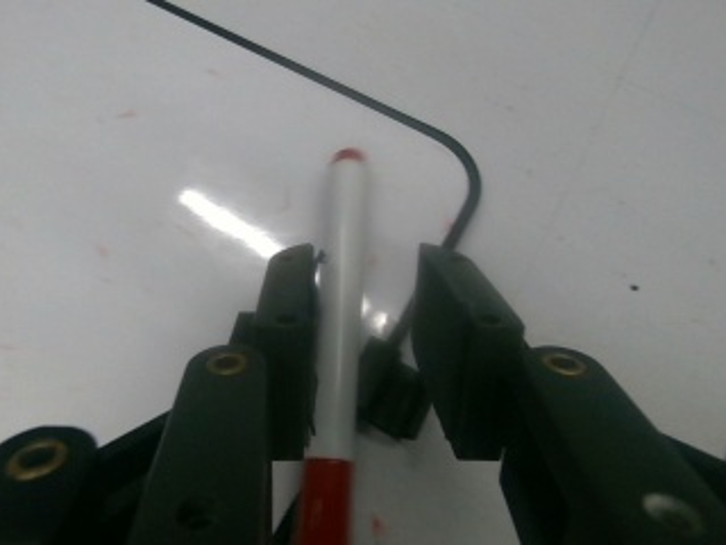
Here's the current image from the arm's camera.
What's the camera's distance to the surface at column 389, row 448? 10.8 centimeters.
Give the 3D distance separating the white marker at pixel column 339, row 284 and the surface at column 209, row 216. 4.1 centimeters.
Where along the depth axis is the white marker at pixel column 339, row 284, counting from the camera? 11.2 centimeters.
